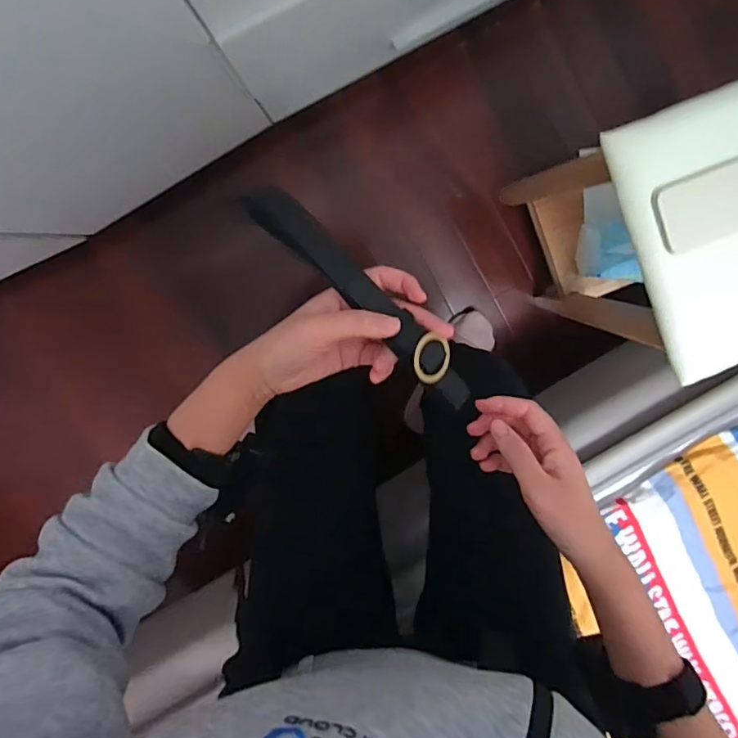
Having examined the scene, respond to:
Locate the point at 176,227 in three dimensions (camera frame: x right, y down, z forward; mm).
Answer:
(-403, -307, 1072)

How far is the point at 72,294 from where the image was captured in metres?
1.100

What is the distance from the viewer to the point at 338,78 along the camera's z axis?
0.847 m

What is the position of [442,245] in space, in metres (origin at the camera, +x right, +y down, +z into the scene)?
(0.161, -0.274, 1.068)

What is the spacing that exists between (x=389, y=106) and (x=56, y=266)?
733 mm

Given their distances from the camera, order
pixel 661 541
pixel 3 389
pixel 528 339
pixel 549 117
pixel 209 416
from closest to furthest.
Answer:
pixel 209 416
pixel 661 541
pixel 549 117
pixel 528 339
pixel 3 389

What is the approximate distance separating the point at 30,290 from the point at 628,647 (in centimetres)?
116.0

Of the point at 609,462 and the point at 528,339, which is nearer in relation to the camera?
the point at 609,462

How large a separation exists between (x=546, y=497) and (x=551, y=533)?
27 mm

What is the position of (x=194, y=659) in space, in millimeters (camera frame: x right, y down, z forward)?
(-219, 360, 737)

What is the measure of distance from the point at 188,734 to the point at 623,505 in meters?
0.642

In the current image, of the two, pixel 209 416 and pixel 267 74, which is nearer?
pixel 209 416

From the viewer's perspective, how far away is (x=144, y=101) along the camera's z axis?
720 millimetres

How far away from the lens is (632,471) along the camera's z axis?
2.414 feet

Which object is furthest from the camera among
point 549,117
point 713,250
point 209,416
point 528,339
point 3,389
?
point 3,389

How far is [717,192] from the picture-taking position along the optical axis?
1.660 feet

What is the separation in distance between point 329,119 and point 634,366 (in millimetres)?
756

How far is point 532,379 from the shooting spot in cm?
110.1

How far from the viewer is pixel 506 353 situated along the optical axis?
3.692 ft

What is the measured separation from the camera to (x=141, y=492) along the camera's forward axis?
1.303ft

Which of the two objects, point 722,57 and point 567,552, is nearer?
point 567,552

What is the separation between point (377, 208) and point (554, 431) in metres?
0.748

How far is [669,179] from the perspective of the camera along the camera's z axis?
0.498m
